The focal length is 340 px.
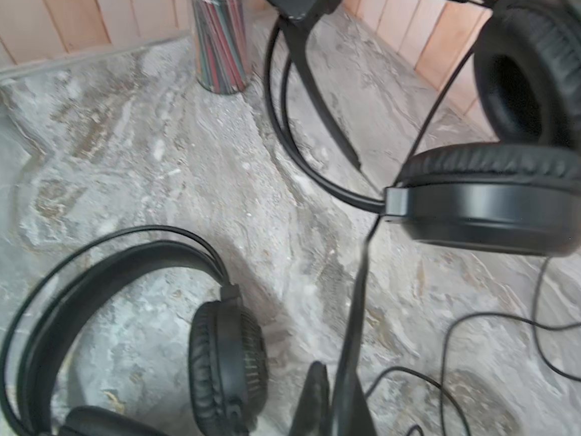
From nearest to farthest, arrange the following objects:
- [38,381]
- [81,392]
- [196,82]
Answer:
1. [38,381]
2. [81,392]
3. [196,82]

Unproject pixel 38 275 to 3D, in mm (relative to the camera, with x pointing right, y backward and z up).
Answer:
(-246, -374, -51)

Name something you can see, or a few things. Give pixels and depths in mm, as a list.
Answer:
- earcups (491,203): 143 mm

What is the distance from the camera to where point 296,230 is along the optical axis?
0.42m

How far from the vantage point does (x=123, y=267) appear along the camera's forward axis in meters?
0.35

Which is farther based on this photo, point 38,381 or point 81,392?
point 81,392

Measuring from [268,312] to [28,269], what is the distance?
240 mm

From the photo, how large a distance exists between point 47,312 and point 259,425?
20.5 cm

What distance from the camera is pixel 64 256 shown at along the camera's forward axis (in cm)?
38.5

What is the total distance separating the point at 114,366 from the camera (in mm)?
343

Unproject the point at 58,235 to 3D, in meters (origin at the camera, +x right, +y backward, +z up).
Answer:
(-0.243, -0.394, -0.015)

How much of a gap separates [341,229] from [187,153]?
222 millimetres

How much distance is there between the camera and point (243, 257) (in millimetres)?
402

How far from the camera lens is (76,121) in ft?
1.53

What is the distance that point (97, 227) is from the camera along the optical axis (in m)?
0.40

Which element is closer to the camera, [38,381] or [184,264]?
[38,381]

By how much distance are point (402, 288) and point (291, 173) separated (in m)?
0.20

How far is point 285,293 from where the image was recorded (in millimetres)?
387
